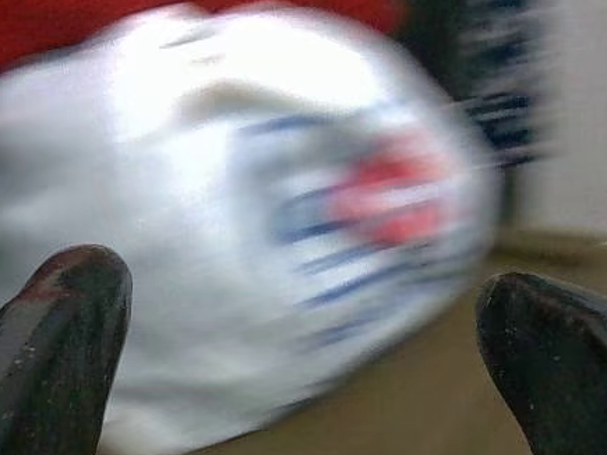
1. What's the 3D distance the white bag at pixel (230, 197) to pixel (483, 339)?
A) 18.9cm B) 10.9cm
A) 18.9cm
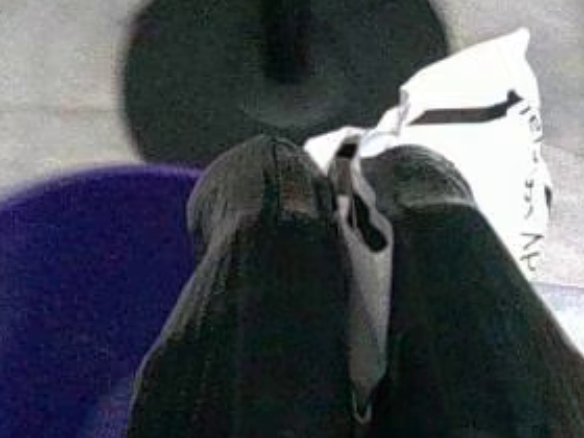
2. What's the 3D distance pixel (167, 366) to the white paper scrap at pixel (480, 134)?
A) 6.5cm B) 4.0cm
A) 6.5cm
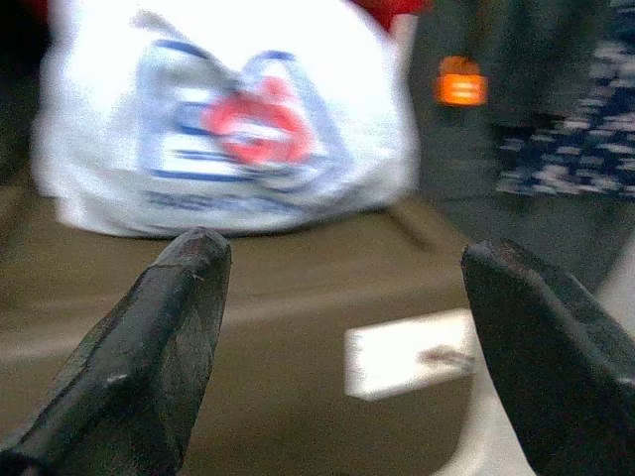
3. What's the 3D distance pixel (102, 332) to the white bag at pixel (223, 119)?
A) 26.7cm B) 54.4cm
A) 26.7cm
